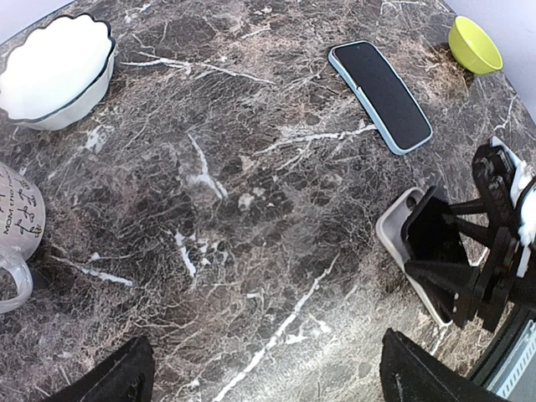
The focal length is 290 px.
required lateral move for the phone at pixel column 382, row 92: right
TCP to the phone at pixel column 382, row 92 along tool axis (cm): 26
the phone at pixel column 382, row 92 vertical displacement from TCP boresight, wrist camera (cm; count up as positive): 8
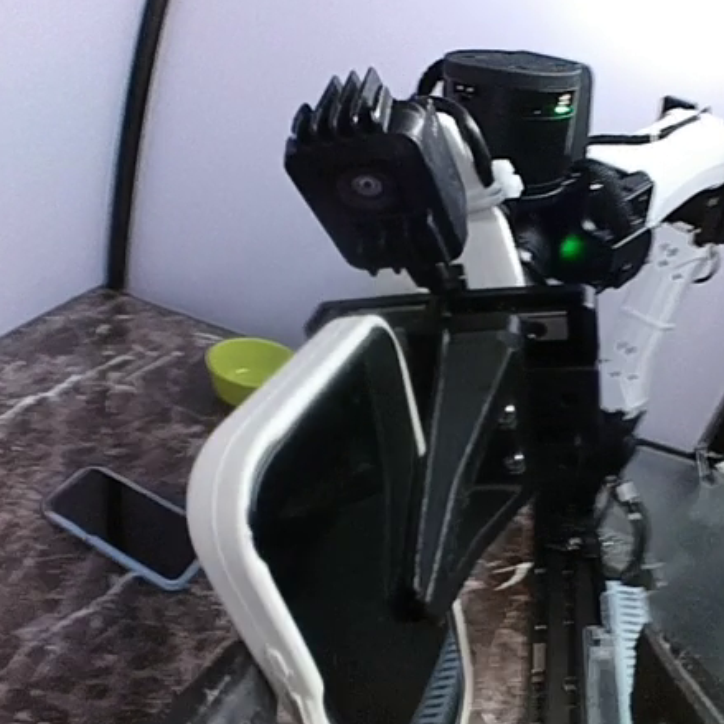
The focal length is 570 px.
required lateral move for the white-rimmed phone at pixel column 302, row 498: left
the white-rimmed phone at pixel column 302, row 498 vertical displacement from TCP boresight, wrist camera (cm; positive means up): 3
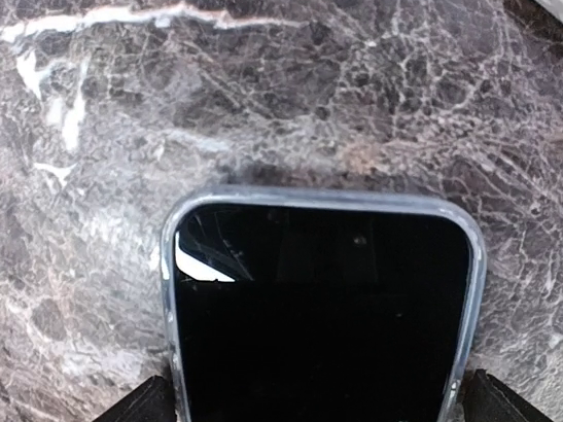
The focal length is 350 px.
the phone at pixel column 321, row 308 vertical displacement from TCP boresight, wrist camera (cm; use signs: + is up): 4
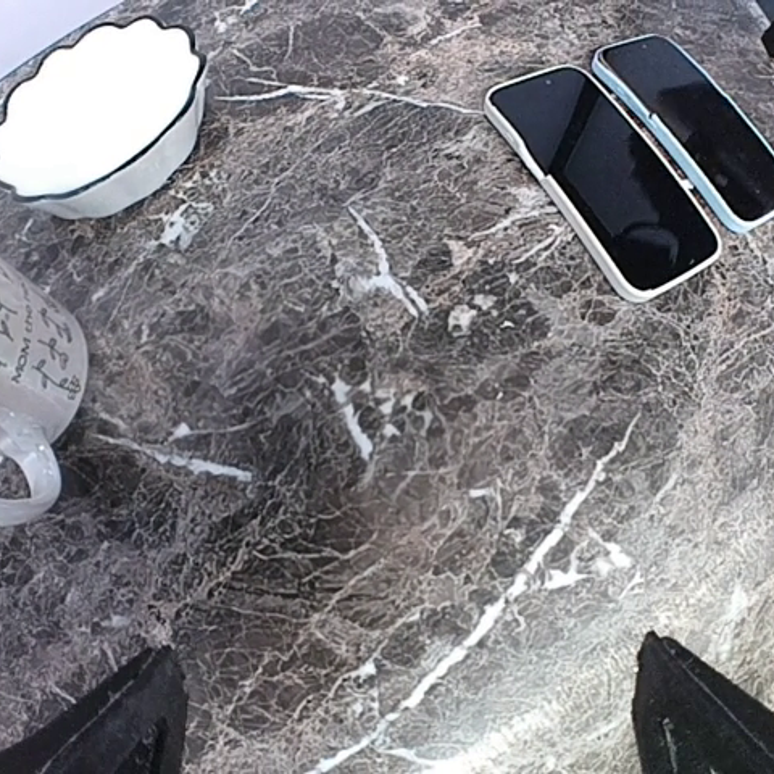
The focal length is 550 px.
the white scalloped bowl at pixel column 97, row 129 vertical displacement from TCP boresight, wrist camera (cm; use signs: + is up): 12
